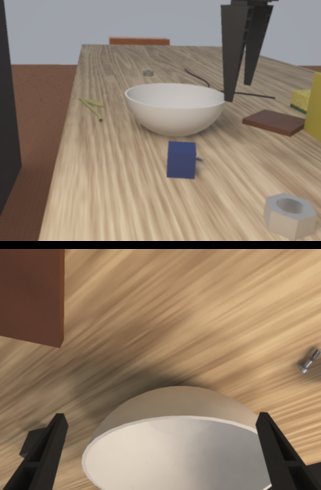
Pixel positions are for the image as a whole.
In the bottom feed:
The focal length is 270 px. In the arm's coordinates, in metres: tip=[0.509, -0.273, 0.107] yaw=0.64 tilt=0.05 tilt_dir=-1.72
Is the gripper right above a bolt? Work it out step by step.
Bolt: pixel (309, 361)
Going straight down, the gripper lands at: (164, 335)
Offset right in the picture: about 0.105 m
Offset up in the picture: about -0.018 m
Picture right, in the arm's axes = (cos(yaw), sin(yaw)) = (cos(0.64), sin(0.64)) = (0.802, 0.597)
Picture up, in the arm's axes = (-sin(yaw), cos(yaw)) = (-0.597, 0.802)
Move = offset right * picture right + offset up * picture up = 0.105 * (0.802, 0.597) + (-0.018) * (-0.597, 0.802) = (0.095, 0.048) m
Target = tip + move = (0.509, -0.273) + (0.095, 0.048) = (0.604, -0.225) m
Distance to move = sqrt(0.095^2 + 0.048^2) = 0.106 m
Lined up (within 0.02 m)? 0.106 >= 0.02, so no
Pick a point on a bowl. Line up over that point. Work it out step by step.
Bowl: pixel (177, 443)
Going straight down, the gripper lands at: (164, 335)
Offset right in the picture: about 0.013 m
Offset up in the picture: about -0.136 m
Picture right, in the arm's axes = (cos(yaw), sin(yaw)) = (cos(0.64), sin(0.64)) = (0.802, 0.597)
Picture up, in the arm's axes = (-sin(yaw), cos(yaw)) = (-0.597, 0.802)
Move = offset right * picture right + offset up * picture up = 0.013 * (0.802, 0.597) + (-0.136) * (-0.597, 0.802) = (0.092, -0.101) m
Target = tip + move = (0.509, -0.273) + (0.092, -0.101) = (0.601, -0.374) m
Distance to move = sqrt(0.092^2 + (-0.101)^2) = 0.137 m
Lined up before moving (within 0.02 m)? 0.137 >= 0.02, so no
